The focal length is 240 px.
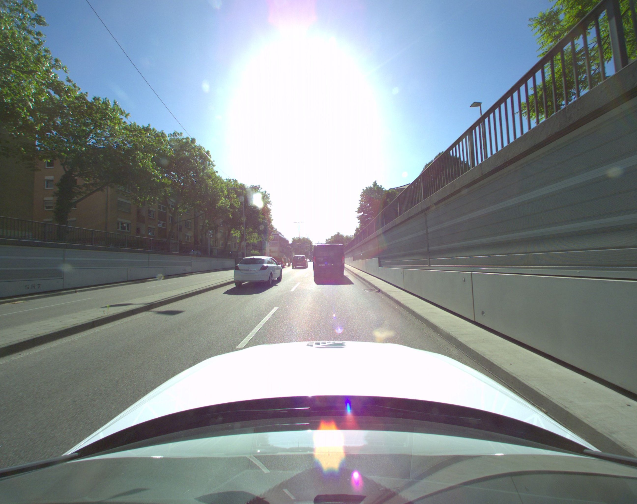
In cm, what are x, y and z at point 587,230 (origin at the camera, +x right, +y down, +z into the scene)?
(280, -21, 252)

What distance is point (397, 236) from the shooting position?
920cm

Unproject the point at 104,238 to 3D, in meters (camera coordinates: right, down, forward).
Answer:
(-28.03, -1.59, 30.53)

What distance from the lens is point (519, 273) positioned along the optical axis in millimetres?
3484

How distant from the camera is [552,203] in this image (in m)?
2.88

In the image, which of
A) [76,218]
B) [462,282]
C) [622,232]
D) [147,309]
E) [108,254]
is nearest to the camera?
[622,232]

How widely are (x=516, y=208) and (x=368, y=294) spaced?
573 centimetres

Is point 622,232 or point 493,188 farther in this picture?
point 493,188

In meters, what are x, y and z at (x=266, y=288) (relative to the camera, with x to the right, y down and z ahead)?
(-2.49, 1.66, 10.50)

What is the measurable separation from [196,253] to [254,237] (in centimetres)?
4139

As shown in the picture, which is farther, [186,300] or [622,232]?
[186,300]

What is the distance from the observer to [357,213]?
49.6 meters

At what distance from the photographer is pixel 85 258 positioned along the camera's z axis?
45.8 ft

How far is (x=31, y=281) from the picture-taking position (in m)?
11.4

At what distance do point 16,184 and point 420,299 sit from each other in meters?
34.6

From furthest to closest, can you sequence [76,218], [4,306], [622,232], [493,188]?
[76,218]
[4,306]
[493,188]
[622,232]

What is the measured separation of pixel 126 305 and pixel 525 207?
907 centimetres

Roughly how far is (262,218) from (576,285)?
5329 cm

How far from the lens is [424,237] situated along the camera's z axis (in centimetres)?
670

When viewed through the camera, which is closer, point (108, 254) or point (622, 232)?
point (622, 232)

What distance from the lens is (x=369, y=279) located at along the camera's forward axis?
495 inches

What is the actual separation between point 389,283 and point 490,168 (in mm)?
7137

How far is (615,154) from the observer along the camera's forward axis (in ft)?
7.36
